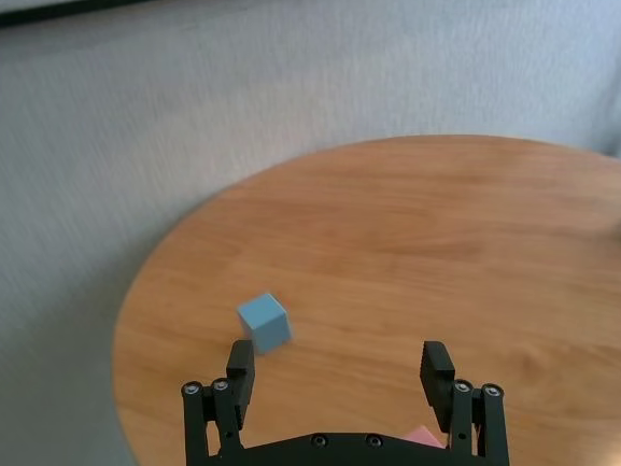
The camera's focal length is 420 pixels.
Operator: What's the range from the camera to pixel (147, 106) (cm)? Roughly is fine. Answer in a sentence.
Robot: The distance from the camera to pixel (147, 106) is 50 cm.
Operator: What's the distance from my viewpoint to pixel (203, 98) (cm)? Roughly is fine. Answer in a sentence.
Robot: From the lens, pixel (203, 98) is about 54 cm away.
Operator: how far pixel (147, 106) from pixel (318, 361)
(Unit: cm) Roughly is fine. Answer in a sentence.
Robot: The 3D distance between pixel (147, 106) and pixel (318, 361) comes to 36 cm.
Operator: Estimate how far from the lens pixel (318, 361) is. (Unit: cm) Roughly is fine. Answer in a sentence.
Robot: From the lens, pixel (318, 361) is about 32 cm away.
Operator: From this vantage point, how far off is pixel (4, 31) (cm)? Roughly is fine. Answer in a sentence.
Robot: Along the camera's viewing axis, pixel (4, 31) is 39 cm out.
